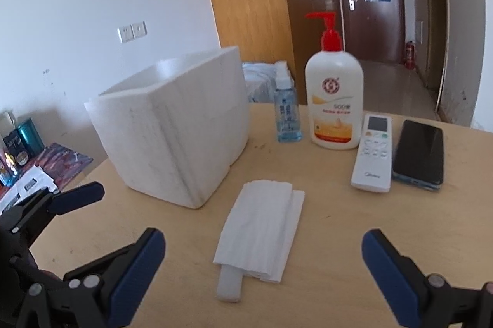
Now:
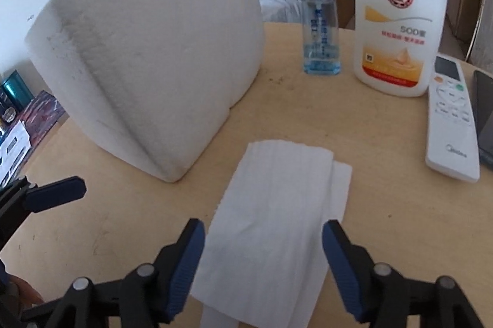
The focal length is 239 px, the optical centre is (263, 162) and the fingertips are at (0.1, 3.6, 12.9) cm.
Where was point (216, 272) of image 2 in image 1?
[229, 246]
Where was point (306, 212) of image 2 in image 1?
[277, 214]
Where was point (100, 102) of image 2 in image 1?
[162, 153]
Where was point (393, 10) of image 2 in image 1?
[328, 95]
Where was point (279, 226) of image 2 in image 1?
[262, 223]
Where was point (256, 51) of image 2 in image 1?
[245, 128]
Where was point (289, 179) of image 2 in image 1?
[268, 199]
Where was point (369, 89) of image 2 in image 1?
[319, 148]
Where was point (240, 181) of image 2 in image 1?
[239, 203]
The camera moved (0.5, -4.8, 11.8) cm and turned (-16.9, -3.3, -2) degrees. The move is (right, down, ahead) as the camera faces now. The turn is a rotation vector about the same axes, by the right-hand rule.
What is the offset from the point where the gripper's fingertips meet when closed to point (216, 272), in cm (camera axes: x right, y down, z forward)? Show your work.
In image 1: (229, 246)
Lens distortion: significant, but it mostly cancels in the depth
Corrected for the turn = (229, 246) rotated by (16.9, 3.3, 2) degrees = (243, 171)
Shift in y = 171 - 272 = -101 px
Pixels from centre = 171 - 162 = 9 px
Depth = (focal length × move down - pixels from centre × move ahead) / shift = (239 × (-4.8) - 9 × 11.8) / (-101) = (-1147.2 - 106.2) / (-101) = -1253.4 / (-101) = 12.4 cm
Right of the camera ≈ -2.7 cm
Down from the camera ≈ 6.3 cm
Offset = (right, down, depth) - fingertips = (-2.7, 6.3, 12.4) - (0.1, 3.6, 12.9) = (-2.8, 2.7, -0.5) cm
Between the fingers? no
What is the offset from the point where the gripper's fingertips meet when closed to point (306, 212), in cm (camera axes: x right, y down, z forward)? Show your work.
In image 1: (277, 214)
Lens distortion: small
Corrected for the turn = (277, 214) rotated by (16.9, 3.3, 2) degrees = (290, 143)
Shift in y = 143 - 212 = -69 px
Pixels from centre = 143 - 162 = -19 px
Depth = (focal length × move down - pixels from centre × move ahead) / shift = (239 × (-4.8) - (-19) × 11.8) / (-69) = (-1147.2 - (-224.2)) / (-69) = -923 / (-69) = 13.4 cm
Right of the camera = (x - centre x) × depth / focal length = (306 - 263) × 13.4 / 239 = 2.4 cm
Down from the camera = (y - centre y) × depth / focal length = (212 - 162) × 13.4 / 239 = 2.8 cm
Offset = (right, down, depth) - fingertips = (2.4, 2.8, 13.4) - (0.1, 3.6, 12.9) = (2.3, -0.8, 0.5) cm
Between the fingers? maybe
